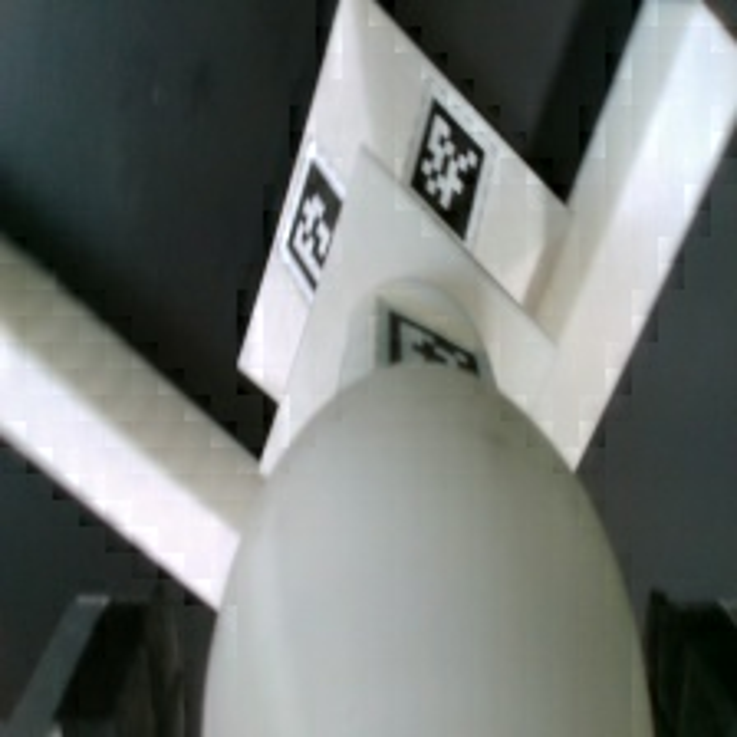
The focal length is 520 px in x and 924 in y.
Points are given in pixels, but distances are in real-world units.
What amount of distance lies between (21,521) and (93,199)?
0.289 ft

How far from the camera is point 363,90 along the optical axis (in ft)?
0.531

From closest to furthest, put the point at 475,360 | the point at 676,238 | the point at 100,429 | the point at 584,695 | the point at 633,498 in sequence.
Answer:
the point at 584,695 → the point at 475,360 → the point at 676,238 → the point at 100,429 → the point at 633,498

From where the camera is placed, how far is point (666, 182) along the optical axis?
0.153 m

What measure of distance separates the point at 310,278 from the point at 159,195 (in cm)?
5.9

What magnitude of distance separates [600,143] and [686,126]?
0.094 feet

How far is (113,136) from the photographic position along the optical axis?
182 mm

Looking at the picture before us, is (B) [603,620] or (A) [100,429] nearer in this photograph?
(B) [603,620]

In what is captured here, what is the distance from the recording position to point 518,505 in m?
0.061

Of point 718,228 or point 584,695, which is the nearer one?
point 584,695

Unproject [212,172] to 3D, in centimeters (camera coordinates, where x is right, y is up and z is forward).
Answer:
(-5.7, 3.8, 18.4)

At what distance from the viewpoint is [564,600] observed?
0.058 metres

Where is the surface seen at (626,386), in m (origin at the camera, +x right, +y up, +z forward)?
(0.097, -0.005, 0.200)

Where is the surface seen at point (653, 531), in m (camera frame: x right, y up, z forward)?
(0.114, -0.039, 0.214)

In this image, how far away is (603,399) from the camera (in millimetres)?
167

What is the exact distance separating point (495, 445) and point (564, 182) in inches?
5.39

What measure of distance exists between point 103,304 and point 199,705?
0.109 metres

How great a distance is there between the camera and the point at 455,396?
68mm

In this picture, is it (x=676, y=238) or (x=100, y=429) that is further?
(x=100, y=429)

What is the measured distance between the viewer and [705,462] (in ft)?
0.678

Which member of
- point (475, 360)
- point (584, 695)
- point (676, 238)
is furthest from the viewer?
point (676, 238)

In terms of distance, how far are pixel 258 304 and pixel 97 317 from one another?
6.4 cm

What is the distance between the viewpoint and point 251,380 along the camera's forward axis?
20.1cm
